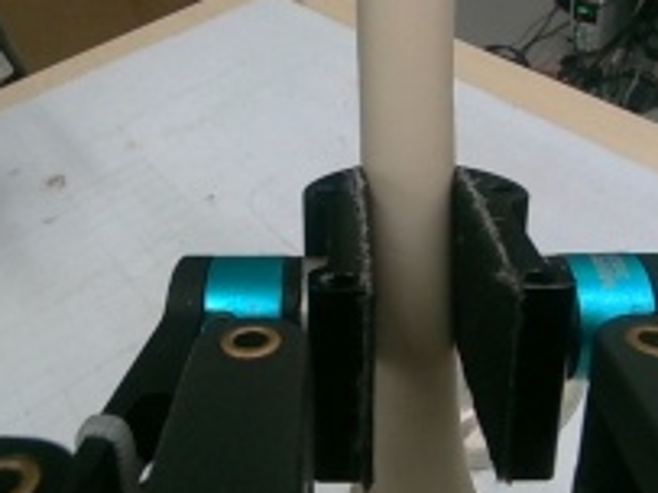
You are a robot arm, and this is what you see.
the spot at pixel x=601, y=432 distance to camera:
6.9 cm
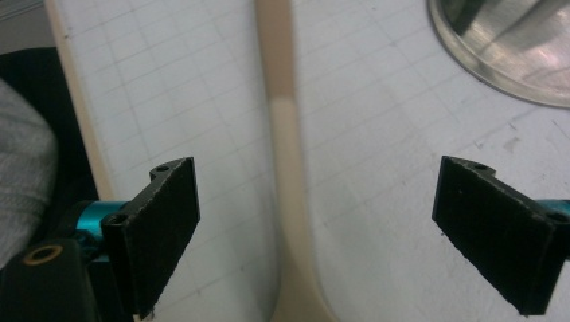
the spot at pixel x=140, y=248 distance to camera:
6.6 cm
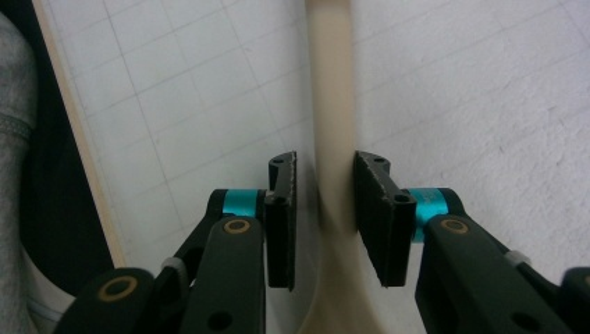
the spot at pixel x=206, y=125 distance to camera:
11.9 cm
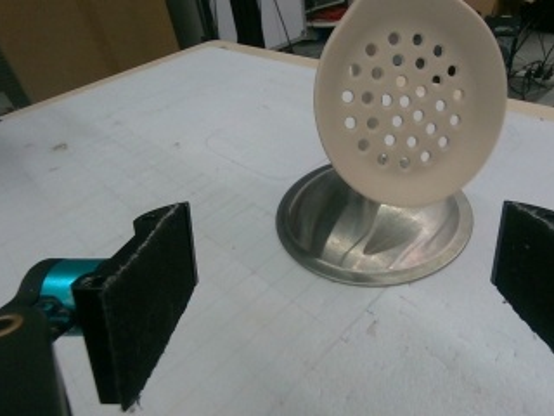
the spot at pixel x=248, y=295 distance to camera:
24.6 cm
